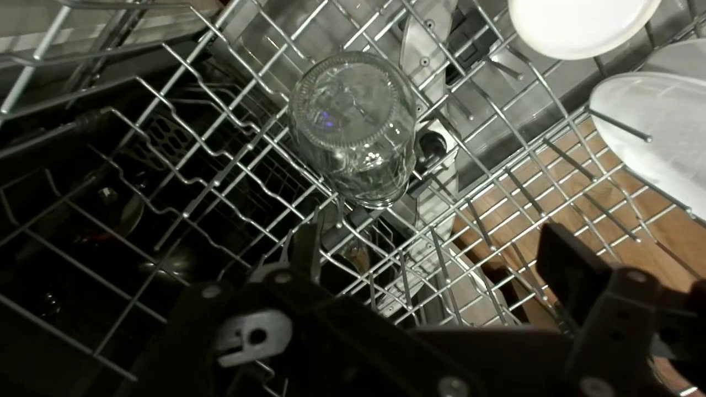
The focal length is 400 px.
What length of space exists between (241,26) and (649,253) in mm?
681

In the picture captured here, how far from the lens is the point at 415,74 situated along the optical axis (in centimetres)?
37.8

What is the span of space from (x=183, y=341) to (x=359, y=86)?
0.175m

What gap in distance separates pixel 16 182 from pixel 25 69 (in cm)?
13.7

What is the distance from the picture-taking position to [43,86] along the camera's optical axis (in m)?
0.261

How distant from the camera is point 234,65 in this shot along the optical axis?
74.6 centimetres

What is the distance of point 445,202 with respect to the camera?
1.311 ft

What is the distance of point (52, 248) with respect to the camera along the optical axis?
1.062 ft

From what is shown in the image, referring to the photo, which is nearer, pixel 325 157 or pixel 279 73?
pixel 325 157

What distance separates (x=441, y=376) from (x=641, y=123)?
1.065ft

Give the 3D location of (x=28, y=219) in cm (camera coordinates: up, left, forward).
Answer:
(-1.6, 26.1, 32.4)

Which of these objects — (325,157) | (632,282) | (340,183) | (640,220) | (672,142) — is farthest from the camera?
(640,220)

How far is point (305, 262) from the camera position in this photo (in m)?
0.126

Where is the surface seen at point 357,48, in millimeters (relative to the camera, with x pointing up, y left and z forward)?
(131, -1, 352)

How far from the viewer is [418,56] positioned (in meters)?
0.371

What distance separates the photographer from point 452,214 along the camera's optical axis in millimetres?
443

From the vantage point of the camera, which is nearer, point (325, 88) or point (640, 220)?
point (325, 88)
